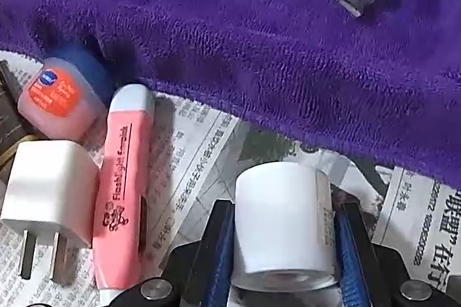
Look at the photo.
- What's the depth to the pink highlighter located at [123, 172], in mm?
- 124 mm.
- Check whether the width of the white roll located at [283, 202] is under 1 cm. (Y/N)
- N.
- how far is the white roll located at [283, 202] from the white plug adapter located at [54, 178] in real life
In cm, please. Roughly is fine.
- 7 cm.
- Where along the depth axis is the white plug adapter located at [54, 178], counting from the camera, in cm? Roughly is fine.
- 11 cm.
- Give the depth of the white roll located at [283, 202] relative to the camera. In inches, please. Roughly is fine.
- 4 in.
